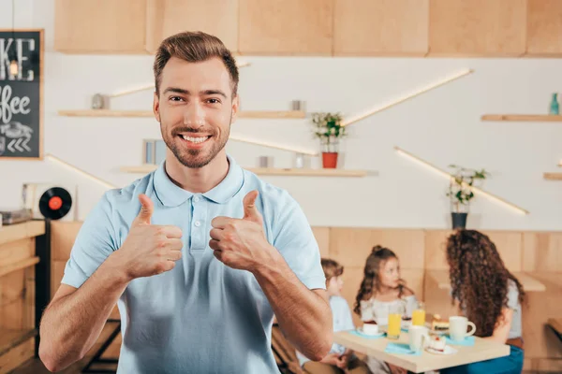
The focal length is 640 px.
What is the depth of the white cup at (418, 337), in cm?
285.4
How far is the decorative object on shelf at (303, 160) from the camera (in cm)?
452.3
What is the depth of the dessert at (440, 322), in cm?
317.6
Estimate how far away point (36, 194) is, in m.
4.531
